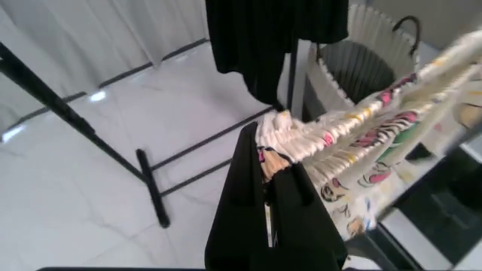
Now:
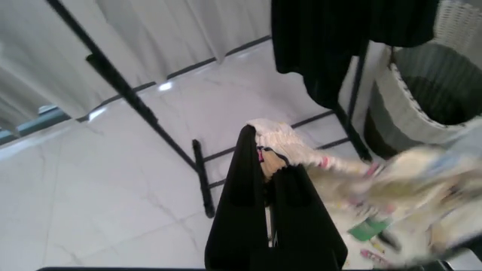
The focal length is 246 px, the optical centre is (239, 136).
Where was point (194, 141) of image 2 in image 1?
[138, 151]
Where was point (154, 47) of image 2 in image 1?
[80, 53]
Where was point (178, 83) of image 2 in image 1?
[113, 92]
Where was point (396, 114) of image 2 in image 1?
[328, 103]
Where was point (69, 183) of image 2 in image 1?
out of view
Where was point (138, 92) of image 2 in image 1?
[67, 103]
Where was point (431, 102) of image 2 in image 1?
[354, 91]
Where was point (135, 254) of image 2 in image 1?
out of view
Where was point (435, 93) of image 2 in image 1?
[355, 83]
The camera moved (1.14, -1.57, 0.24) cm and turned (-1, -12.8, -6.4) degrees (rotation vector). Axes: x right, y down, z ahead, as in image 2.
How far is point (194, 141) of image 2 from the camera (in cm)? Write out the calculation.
In image 1: (138, 151)
Lens distortion: small
Corrected for the turn = (138, 151) rotated by (1, 12.8, 6.4) degrees = (197, 138)
Parallax in x = 197 - 194 = 3 px, too small to triangulate
Depth ≈ 123.5 cm
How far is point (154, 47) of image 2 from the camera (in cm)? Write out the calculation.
In image 1: (80, 53)
Lens distortion: small
Corrected for the turn = (80, 53) rotated by (1, 12.8, 6.4) degrees = (157, 44)
Parallax in x = 157 - 154 = 3 px, too small to triangulate
Depth ≈ 139.7 cm
